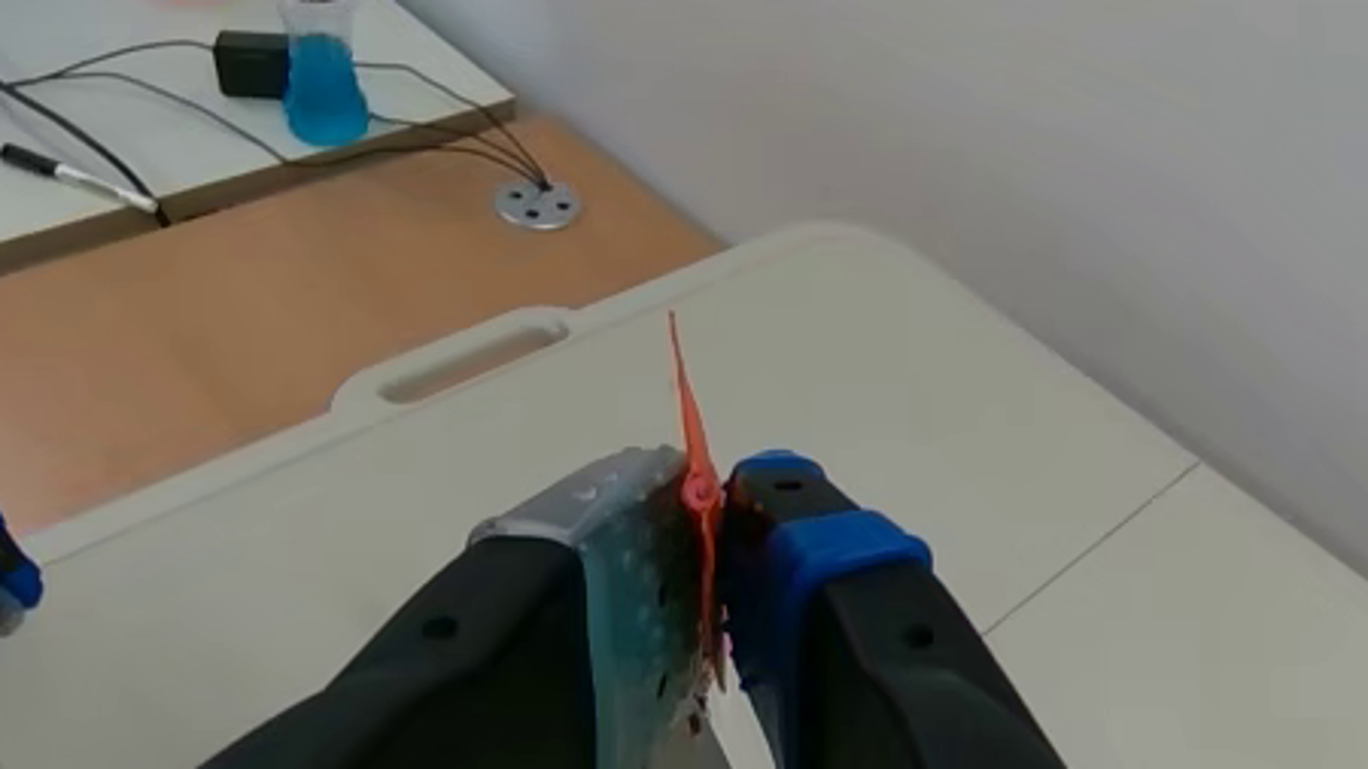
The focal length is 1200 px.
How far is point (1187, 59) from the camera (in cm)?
67.9
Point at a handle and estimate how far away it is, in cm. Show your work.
Location: (503, 338)
Opposite edges: (332, 409), (572, 313)
Apparent span = sqrt((572 - 332)**2 + (409 - 313)**2) = 258 px
Actual span ~ 13.1 cm
Distance from the camera = focal length * actual span / apparent span = 1200 * 13.1 / 258 = 60.9 cm
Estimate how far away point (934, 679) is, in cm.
8.5
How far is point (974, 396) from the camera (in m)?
0.634
